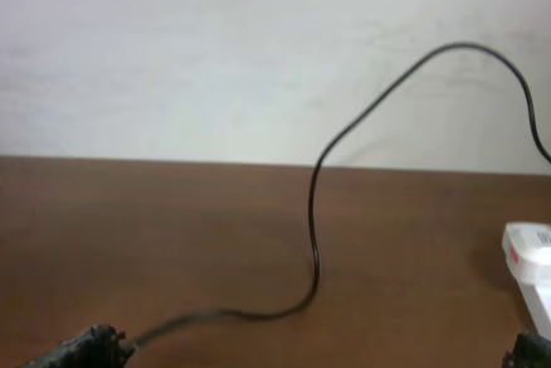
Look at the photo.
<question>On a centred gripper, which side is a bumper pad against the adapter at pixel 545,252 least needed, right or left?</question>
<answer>left</answer>
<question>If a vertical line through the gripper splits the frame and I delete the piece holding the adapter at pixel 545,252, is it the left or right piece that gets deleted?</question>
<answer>right</answer>
